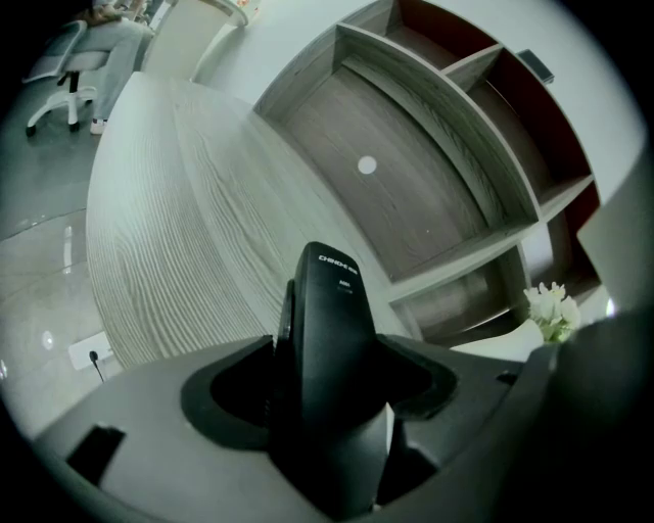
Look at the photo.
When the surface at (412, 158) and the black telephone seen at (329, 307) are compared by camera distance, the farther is the surface at (412, 158).
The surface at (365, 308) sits 97 mm from the camera.
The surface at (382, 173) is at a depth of 352 mm.
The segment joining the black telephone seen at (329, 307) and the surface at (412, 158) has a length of 411 mm.
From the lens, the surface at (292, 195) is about 224 mm away.
